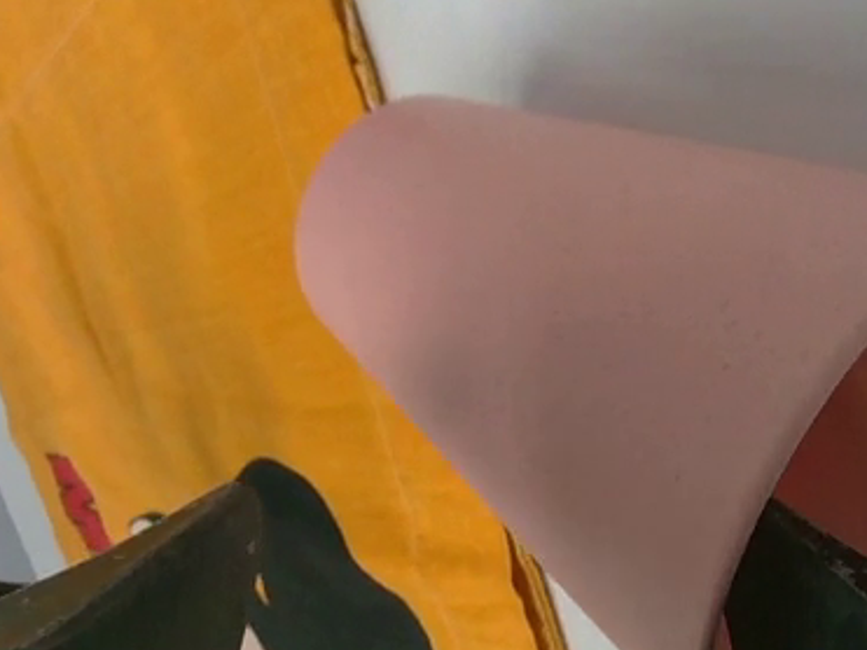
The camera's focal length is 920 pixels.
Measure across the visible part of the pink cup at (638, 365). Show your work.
True size ≈ 7.3 cm
Edge pixels: (489, 501), (851, 173)
Size in the image = √((851 - 489)² + (501 - 173)²) = 488 px
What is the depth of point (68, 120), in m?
0.41
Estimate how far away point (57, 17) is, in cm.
38.3
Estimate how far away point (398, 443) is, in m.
0.30
